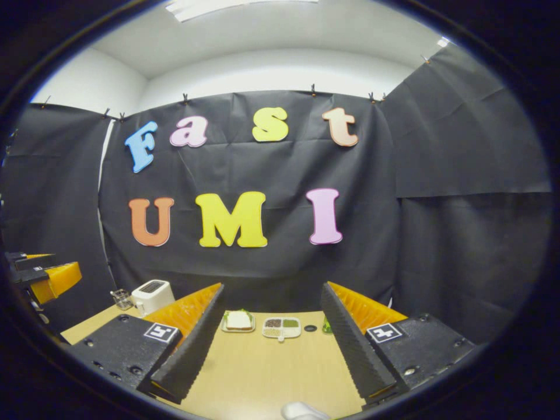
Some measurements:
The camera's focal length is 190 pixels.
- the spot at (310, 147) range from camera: 93 centimeters
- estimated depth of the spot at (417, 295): 67 centimeters
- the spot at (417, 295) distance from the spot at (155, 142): 176 centimeters
